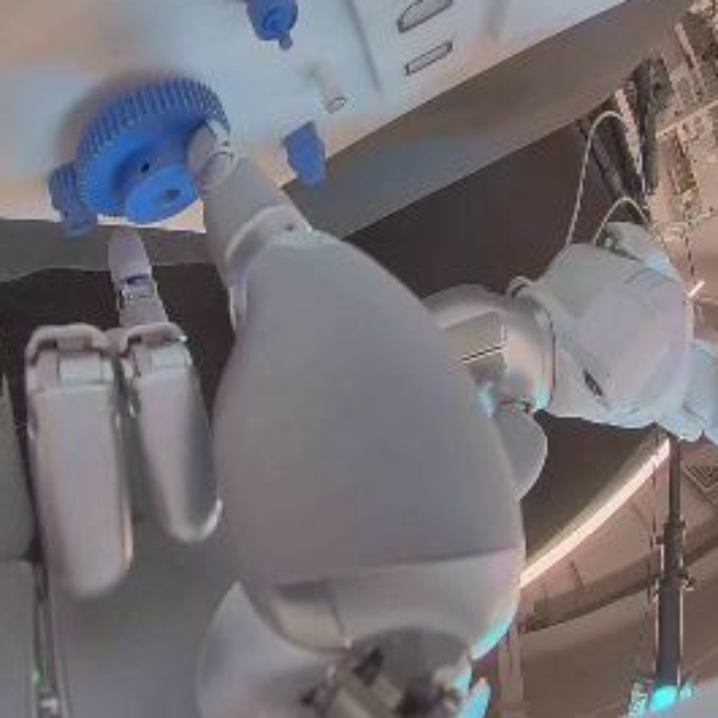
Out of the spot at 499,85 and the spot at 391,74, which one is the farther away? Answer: spot at 499,85
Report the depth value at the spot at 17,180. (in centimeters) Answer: 9.4
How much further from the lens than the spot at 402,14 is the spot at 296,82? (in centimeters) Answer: 2.7
